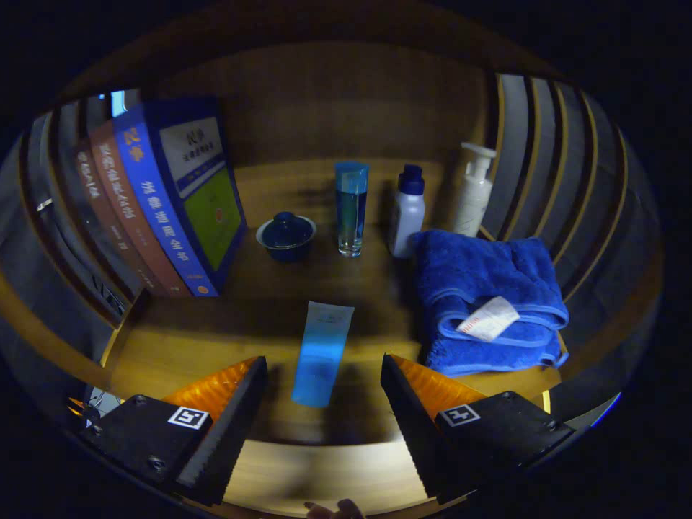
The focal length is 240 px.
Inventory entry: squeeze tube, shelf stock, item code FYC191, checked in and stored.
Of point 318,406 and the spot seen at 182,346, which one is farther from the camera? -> the spot seen at 182,346
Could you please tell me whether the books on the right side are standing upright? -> The books are standing upright, but they are on the left side rather than the right.
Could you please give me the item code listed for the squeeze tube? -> The item code is FYC191.
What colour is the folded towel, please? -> The folded towel is blue.
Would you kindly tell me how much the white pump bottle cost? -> I'm sorry, but I can't tell the price of the pump bottle from this photo.
